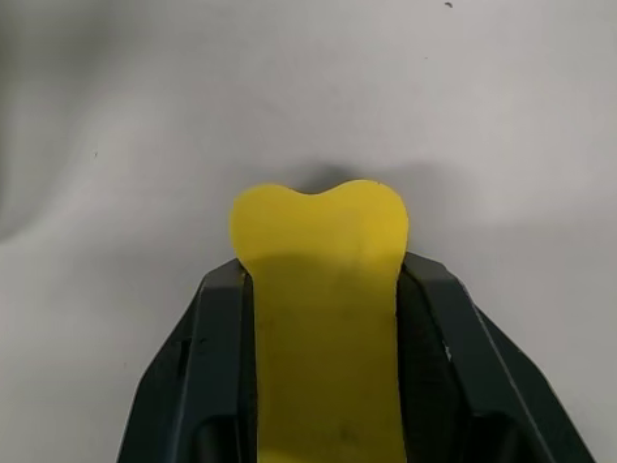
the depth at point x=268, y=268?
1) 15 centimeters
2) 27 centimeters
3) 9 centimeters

3) 9 centimeters

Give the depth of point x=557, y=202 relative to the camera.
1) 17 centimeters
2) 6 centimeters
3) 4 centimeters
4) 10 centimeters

4) 10 centimeters

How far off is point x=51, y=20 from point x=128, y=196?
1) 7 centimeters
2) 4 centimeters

2) 4 centimeters

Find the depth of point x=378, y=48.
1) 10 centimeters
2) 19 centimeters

1) 10 centimeters

